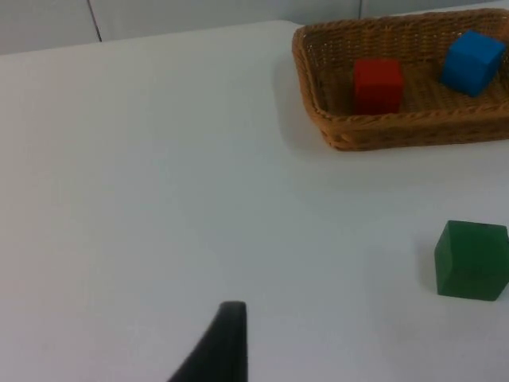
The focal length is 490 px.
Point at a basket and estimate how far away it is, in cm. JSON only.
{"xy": [397, 126], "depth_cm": 49.5}
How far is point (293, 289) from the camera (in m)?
0.447
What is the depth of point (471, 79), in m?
0.581
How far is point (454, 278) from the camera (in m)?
0.414
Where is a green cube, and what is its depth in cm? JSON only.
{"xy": [471, 259], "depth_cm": 40.7}
